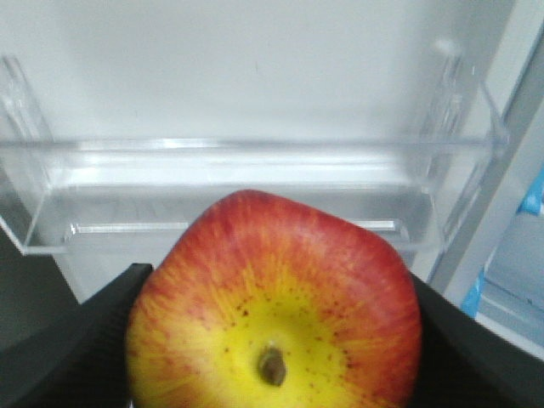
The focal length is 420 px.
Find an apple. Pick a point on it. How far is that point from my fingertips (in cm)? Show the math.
Where the fingertips would meet: pixel (275, 293), depth ≈ 12.0 cm
Apple: pixel (280, 305), depth ≈ 8.6 cm
Ahead = object depth - fingertip depth = 8.6 - 12.0 = -3.4 cm
Right of the fingertips ≈ 0.1 cm
Down from the fingertips ≈ -0.6 cm
Total distance = √(ahead² + right² + down²) = √((-3.4)² + 0.1² + (-0.6)²) = 3.5 cm
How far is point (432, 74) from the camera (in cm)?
27.0
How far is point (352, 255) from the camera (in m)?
0.089
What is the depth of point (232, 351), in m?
0.083
